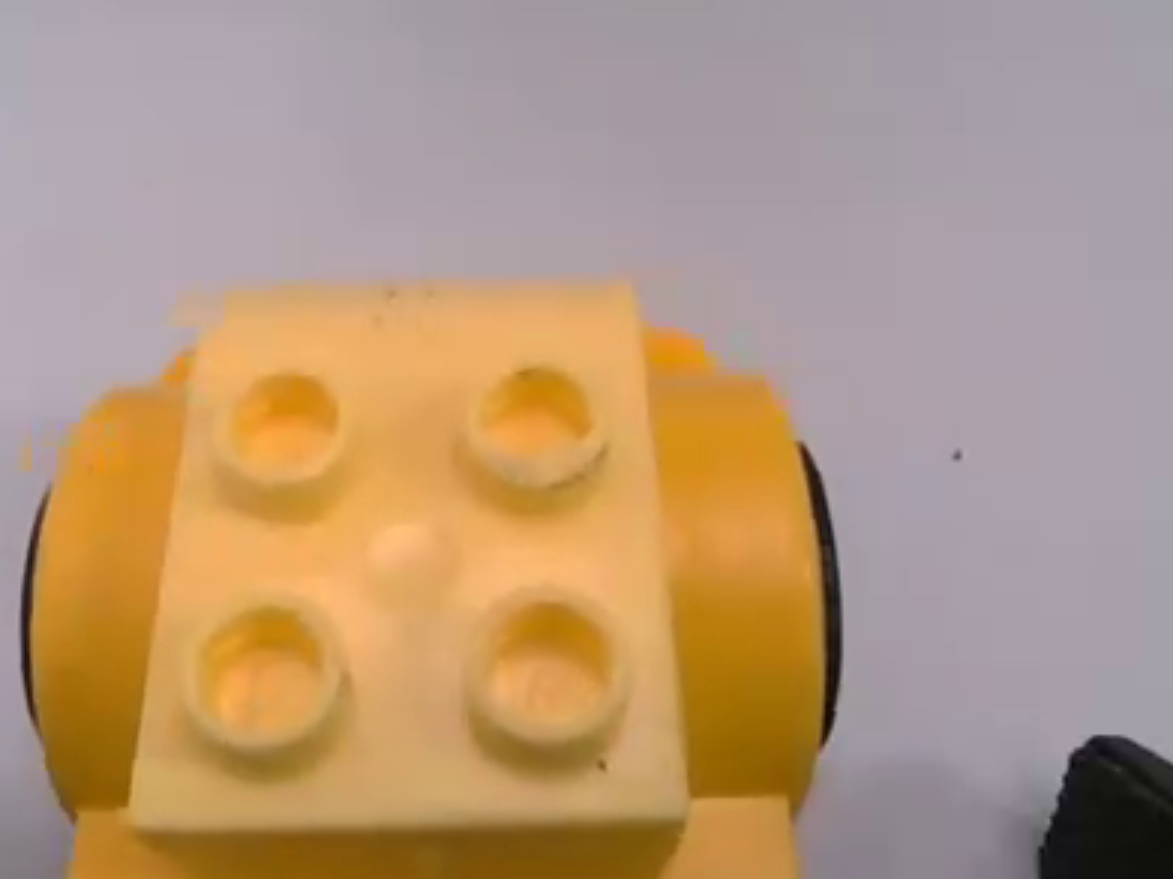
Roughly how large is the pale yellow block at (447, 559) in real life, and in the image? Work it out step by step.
Actual span ≈ 3.2 cm
Opposite edges: (162, 563), (663, 556)
Span in the image = √((663 − 162)² + (563 − 556)²) = 501 px
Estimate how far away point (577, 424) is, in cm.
7.9
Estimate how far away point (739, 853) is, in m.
0.079
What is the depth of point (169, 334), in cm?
13.1
